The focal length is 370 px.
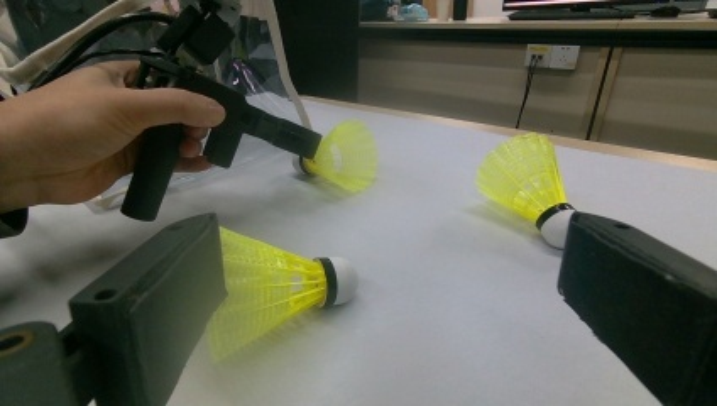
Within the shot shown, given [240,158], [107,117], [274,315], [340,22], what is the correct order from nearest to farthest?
[274,315] < [107,117] < [240,158] < [340,22]

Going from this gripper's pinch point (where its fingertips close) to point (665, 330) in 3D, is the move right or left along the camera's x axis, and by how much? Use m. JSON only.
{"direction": "right", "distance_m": 0.047}

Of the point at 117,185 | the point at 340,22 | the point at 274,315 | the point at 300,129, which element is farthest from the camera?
the point at 340,22

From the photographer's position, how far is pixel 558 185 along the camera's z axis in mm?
255

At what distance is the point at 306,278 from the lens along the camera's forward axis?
0.628 feet

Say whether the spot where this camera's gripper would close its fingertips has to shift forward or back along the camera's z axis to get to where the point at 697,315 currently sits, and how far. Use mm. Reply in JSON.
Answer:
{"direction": "back", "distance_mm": 52}

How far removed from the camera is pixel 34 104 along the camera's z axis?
0.647 feet

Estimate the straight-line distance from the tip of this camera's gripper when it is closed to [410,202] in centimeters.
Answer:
20.3

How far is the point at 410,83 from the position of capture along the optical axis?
171.0cm

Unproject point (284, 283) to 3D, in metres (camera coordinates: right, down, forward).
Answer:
(-0.036, 0.040, 0.183)

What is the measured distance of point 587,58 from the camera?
1243mm

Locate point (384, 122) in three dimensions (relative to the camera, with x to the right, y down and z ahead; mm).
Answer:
(39, -114, 518)

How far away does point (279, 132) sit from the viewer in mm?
276

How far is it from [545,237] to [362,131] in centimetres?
17.4

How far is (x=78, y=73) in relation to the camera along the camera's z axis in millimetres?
220

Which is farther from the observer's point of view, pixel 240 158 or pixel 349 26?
pixel 349 26

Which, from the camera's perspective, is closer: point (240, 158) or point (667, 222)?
point (667, 222)

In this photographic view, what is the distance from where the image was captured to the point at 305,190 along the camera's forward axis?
0.340 meters

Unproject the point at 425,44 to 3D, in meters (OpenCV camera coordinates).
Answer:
(0.296, -0.692, 1.592)

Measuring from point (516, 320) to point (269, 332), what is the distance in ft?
0.426

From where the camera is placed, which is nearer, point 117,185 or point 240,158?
point 117,185

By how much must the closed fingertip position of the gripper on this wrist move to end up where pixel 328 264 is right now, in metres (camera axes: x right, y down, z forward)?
(-0.024, 0.025, 0.086)

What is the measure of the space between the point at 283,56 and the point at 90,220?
237 mm

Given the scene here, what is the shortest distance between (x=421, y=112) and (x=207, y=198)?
1.514 metres

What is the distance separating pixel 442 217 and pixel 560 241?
8.4 cm

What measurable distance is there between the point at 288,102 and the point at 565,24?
1205 mm

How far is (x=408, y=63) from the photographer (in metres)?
1.678
